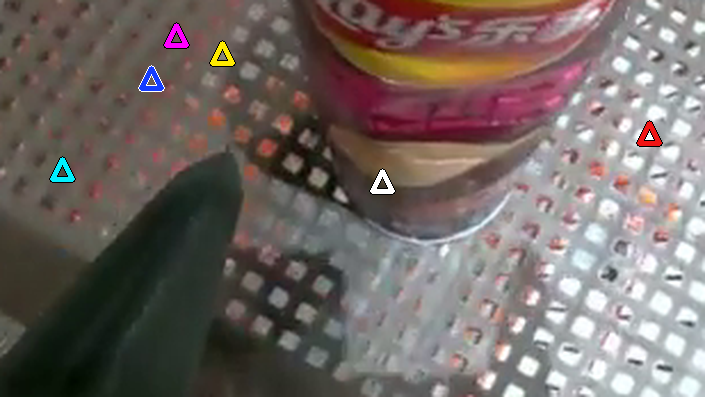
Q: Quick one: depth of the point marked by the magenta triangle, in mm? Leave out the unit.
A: 292
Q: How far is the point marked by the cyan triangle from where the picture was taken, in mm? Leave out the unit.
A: 279
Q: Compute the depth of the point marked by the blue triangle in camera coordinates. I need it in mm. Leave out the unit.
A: 288
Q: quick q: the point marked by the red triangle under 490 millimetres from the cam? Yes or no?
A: yes
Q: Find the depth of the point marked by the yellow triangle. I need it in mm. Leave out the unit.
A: 289
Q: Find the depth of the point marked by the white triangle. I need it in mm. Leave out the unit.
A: 202
